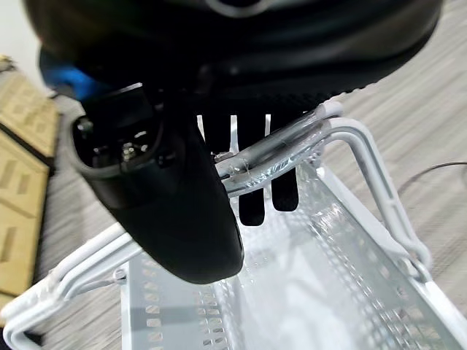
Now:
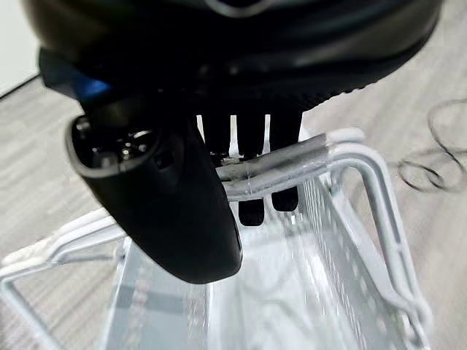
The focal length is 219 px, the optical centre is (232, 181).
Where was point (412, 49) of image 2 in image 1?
on the gripper
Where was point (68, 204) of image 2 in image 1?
hidden
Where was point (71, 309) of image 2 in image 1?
hidden
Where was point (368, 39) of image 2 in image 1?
on the gripper
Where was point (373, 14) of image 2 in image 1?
on the gripper
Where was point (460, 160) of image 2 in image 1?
out of view
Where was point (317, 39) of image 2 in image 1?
on the gripper
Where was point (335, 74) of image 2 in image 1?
on the gripper
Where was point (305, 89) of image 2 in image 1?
on the gripper
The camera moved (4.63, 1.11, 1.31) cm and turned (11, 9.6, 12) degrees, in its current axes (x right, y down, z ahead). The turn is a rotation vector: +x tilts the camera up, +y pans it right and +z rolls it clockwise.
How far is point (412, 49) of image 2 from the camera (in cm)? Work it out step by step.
In image 1: it moves with the camera, so can't triangulate
Depth ≈ 5.6 cm
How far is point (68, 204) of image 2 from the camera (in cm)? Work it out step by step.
In image 1: hidden, so can't triangulate
Depth ≈ 81.1 cm
